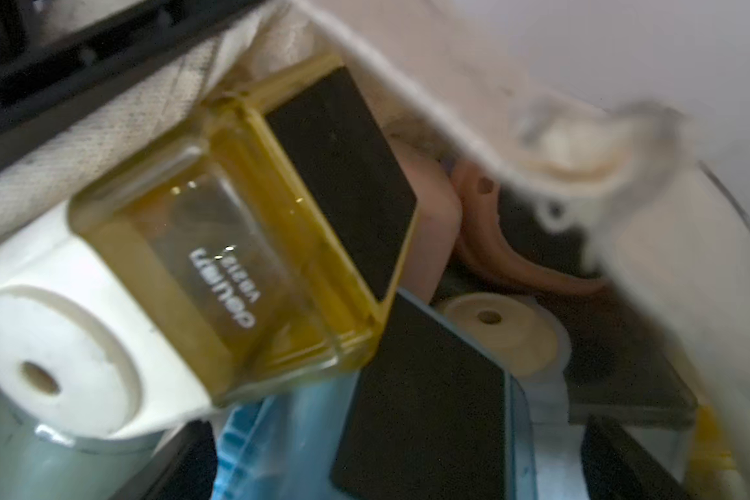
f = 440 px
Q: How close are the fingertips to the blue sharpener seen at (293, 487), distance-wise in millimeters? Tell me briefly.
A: 26 mm.
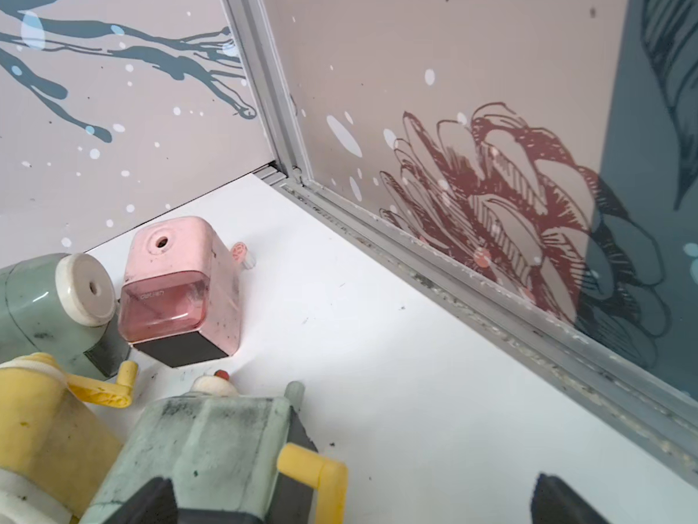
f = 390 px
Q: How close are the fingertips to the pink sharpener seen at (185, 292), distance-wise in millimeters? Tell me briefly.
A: 187 mm.
